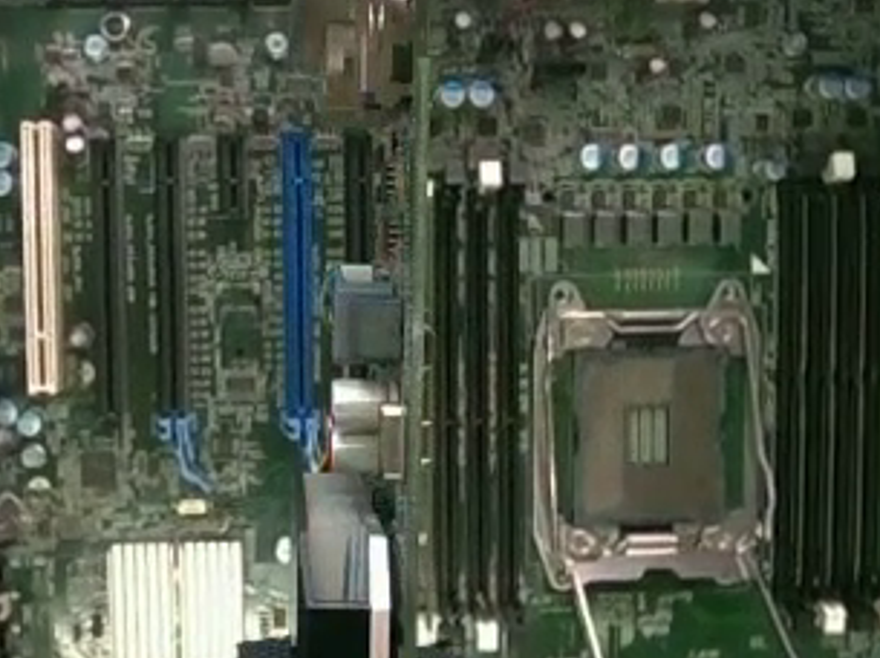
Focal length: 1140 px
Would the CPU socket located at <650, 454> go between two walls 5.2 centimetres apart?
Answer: Nope.
